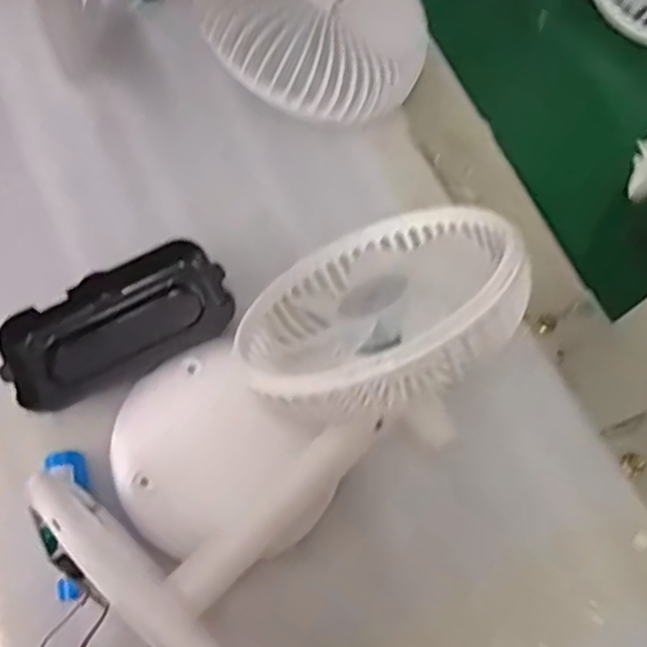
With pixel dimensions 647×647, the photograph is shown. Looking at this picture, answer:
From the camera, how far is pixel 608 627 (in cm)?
30.5

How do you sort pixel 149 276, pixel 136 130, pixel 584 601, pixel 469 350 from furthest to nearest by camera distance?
1. pixel 136 130
2. pixel 149 276
3. pixel 584 601
4. pixel 469 350

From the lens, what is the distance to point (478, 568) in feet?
1.064

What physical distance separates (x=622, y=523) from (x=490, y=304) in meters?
0.158

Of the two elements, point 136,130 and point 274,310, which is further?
point 136,130

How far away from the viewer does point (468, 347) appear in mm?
251

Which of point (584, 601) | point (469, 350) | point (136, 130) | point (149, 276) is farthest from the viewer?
point (136, 130)

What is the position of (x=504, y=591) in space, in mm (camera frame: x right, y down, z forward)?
(86, 126, 319)

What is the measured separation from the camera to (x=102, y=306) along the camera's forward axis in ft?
1.142

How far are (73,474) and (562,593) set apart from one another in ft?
0.770

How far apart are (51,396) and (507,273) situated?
8.58 inches

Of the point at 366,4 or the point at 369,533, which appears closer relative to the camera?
the point at 369,533

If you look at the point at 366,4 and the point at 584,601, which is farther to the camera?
the point at 366,4

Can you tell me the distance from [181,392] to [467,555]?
15.8 cm

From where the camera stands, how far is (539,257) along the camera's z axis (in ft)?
1.255

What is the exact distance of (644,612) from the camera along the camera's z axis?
30.9 cm

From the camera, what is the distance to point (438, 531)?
13.14 inches

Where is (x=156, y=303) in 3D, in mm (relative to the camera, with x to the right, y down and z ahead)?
(-85, -10, 351)

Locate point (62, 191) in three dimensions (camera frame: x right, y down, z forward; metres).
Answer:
(-0.146, -0.074, 0.386)

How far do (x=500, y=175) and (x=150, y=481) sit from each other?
255mm

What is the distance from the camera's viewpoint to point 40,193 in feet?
1.269

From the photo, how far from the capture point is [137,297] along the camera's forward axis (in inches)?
13.83
